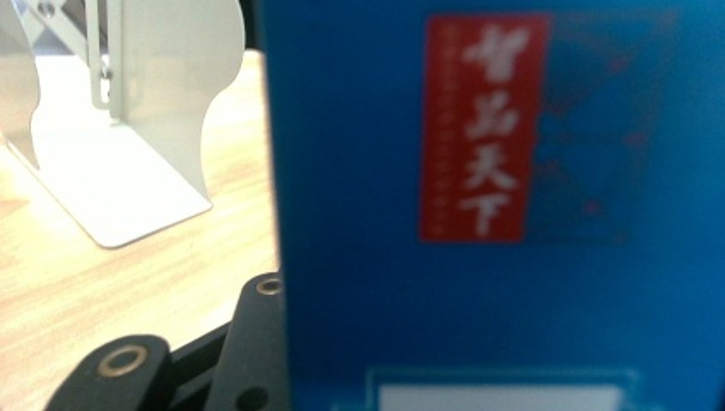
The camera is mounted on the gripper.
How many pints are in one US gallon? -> Eight pints
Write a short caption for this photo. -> Blue item with a red label above a wooden table
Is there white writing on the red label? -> Yes, white Chinese characters
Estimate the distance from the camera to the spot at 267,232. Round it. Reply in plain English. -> In this image, the depth of the spot at 267,232 is roughly 32 cm.
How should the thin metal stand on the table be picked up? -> Grip one upright plate gently
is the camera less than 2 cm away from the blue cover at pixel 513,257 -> no
